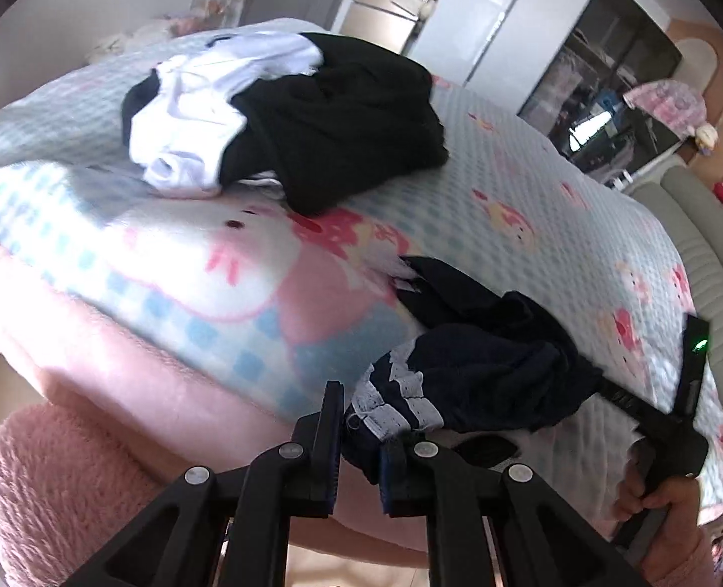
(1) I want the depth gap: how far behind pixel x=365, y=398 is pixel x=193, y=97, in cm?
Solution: 8.2 cm
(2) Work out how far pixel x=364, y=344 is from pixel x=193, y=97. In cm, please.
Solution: 24.3 cm
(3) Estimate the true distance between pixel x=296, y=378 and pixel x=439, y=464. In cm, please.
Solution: 9.9 cm
